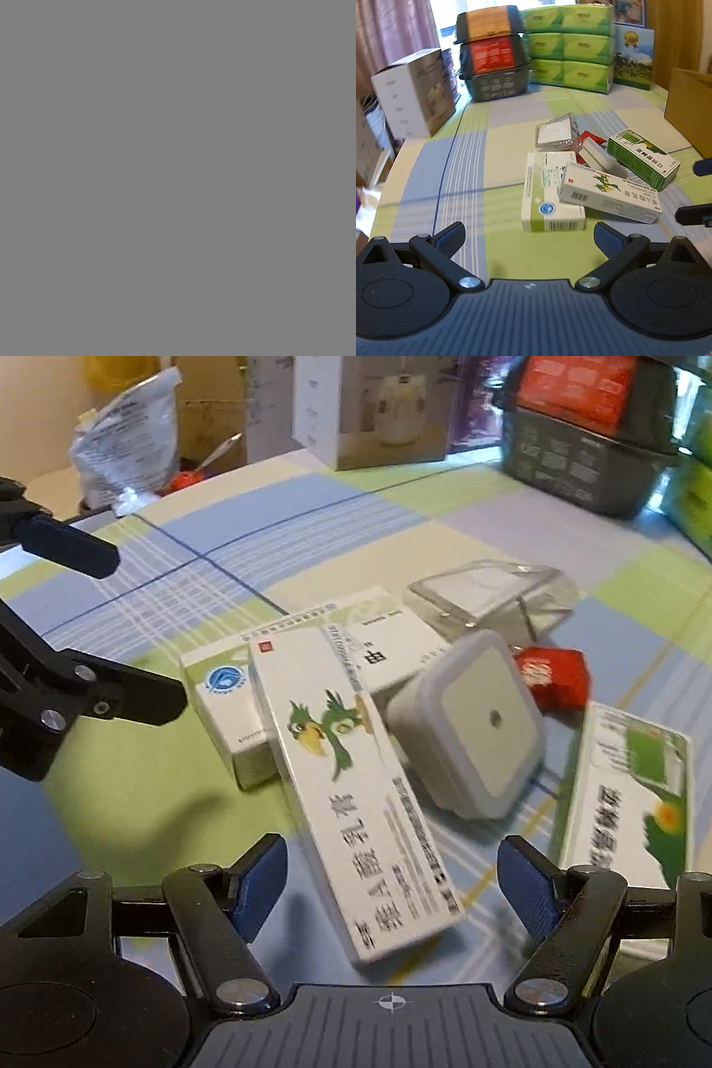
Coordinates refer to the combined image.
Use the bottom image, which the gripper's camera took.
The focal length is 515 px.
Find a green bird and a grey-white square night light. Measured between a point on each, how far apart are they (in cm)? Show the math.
Green bird: pixel (352, 790), depth ≈ 16.9 cm
Grey-white square night light: pixel (475, 722), depth ≈ 19.6 cm
Difference in the image plane ≈ 5.0 cm
Depth difference = 19.6 - 16.9 = 2.7 cm
Distance = √(difference in the image plane² + depth difference²) = √(5.0² + 2.7²) = 5.7 cm
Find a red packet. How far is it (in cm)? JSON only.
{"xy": [553, 678], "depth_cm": 24.4}
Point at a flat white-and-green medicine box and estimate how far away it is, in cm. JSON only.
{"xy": [229, 694], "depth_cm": 21.5}
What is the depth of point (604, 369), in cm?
35.3
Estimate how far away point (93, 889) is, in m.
0.08
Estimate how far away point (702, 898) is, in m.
0.07
